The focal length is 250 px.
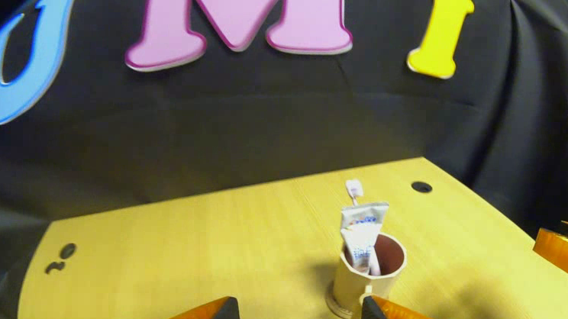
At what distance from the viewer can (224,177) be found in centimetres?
50.0

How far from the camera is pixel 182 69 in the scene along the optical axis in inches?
13.35

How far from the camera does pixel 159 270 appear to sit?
320 mm

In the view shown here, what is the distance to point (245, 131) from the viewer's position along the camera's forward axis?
17.53 inches

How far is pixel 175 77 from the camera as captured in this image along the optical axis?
0.34 meters

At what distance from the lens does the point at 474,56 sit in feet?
1.43

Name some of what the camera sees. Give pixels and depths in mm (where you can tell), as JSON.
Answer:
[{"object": "wooden desktop", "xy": [182, 250], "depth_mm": 365}, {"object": "beige cup", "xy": [366, 278], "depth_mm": 206}, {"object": "pink toothbrush", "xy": [354, 187]}, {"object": "white toothpaste tube", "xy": [363, 233], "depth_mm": 240}, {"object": "small round coaster", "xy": [339, 308], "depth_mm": 254}]

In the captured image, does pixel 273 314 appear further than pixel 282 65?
No

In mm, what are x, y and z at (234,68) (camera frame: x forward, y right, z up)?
(365, -80, 169)

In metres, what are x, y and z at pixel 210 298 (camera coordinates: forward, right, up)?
(0.277, -0.108, -0.214)

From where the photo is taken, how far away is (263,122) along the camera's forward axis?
44.5cm

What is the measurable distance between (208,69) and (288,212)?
32.2 cm

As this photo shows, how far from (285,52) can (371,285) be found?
0.39 meters

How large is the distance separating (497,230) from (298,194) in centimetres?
45.3

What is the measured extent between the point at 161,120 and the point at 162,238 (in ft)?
0.78

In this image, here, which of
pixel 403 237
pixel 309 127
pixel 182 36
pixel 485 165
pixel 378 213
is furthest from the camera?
pixel 485 165

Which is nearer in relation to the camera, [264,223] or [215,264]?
[215,264]

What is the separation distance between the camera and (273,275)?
31.8 cm
